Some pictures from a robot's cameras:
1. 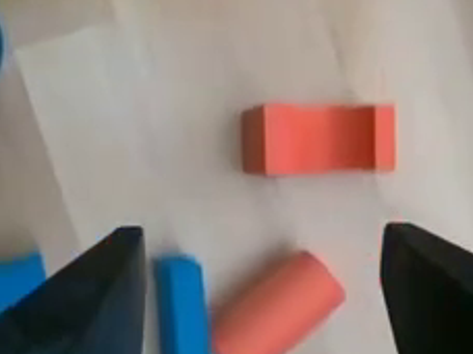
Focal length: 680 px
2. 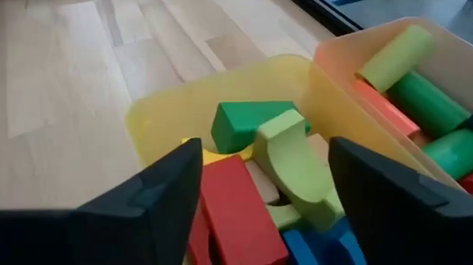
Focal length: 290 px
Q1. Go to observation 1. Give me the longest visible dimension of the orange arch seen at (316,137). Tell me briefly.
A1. Best guess, 0.066 m.

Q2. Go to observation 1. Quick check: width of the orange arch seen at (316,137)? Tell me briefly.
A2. The orange arch seen at (316,137): about 0.031 m.

